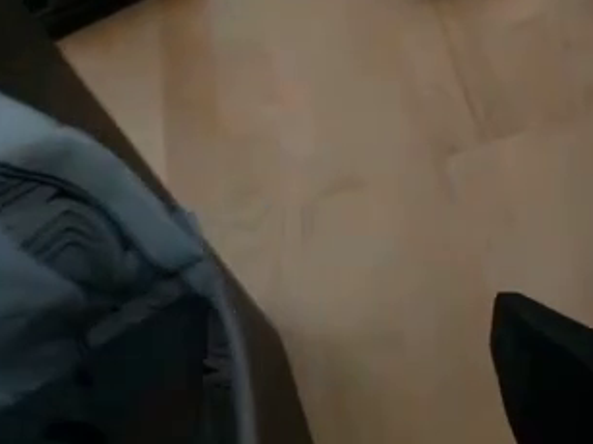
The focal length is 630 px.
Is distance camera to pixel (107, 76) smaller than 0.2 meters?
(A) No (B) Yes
A
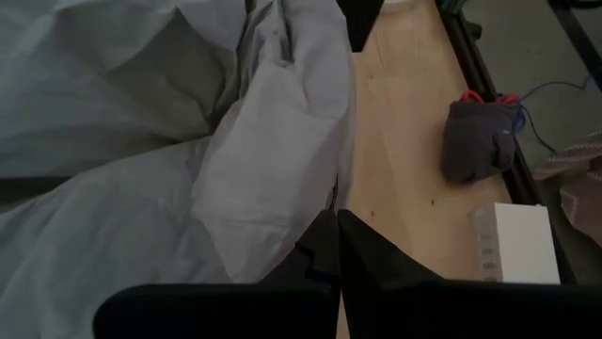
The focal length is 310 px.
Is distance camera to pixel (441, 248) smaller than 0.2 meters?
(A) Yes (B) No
B
